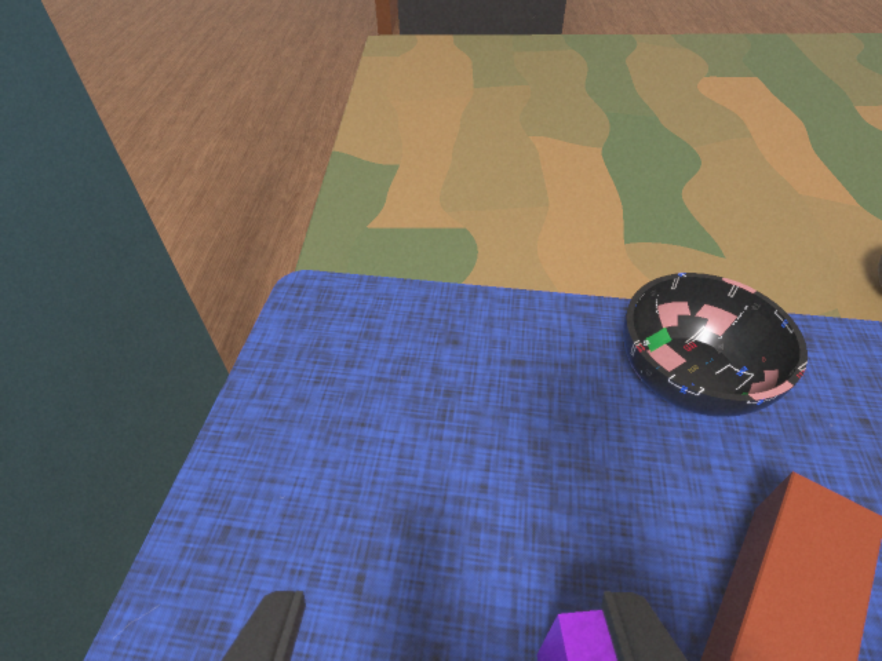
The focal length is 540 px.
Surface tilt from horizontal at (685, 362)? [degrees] 0°
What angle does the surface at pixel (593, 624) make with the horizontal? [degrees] 0°
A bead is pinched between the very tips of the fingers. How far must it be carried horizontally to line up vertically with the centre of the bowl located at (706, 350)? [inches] 7 inches
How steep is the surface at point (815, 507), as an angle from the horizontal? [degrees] 0°
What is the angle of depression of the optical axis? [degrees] 48°
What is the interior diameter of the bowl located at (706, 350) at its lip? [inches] 3 inches
